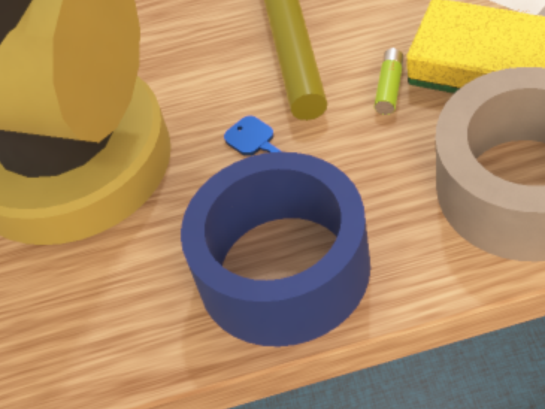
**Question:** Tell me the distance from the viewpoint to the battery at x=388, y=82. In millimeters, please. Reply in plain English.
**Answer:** I'd say 617 millimeters.

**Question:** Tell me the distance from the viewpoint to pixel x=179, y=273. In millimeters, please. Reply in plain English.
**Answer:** I'd say 565 millimeters.

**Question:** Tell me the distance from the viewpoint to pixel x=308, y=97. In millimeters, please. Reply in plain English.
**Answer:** I'd say 608 millimeters.

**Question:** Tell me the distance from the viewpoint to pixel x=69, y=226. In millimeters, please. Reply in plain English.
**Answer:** I'd say 575 millimeters.

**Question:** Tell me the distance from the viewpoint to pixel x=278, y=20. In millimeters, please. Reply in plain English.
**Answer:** I'd say 656 millimeters.

